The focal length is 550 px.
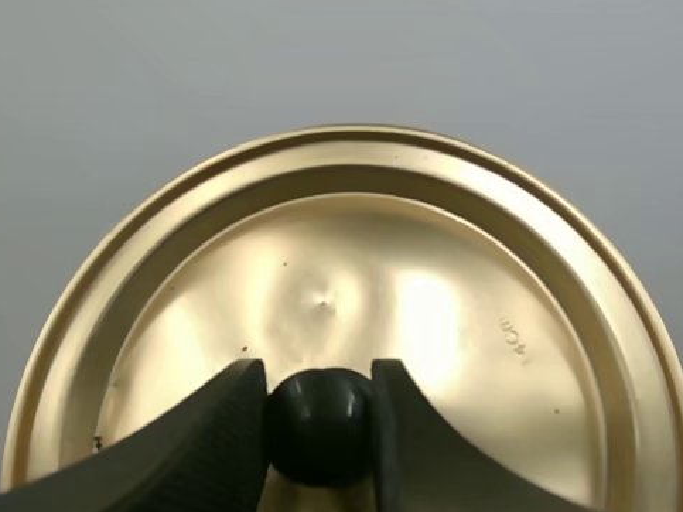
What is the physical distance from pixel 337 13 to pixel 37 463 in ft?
1.104

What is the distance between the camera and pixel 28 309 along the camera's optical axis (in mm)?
422

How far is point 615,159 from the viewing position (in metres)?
0.408

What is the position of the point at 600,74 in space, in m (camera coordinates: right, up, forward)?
(0.195, 0.137, 0.397)

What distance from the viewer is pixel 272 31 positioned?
0.382 m

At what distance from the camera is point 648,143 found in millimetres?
406

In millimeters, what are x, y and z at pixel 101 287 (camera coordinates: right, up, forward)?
(-63, -8, 148)

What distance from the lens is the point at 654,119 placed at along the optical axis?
40.3 cm

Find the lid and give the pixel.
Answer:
(482, 316)

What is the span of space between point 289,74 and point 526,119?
0.178 m

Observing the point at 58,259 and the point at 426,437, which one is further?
the point at 58,259

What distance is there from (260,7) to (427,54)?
0.398ft

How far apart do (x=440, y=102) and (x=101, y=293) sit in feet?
1.014

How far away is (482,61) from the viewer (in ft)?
1.291

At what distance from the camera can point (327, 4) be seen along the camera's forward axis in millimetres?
381

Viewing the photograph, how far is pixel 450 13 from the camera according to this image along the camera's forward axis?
1.268 ft

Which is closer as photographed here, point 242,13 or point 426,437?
point 426,437
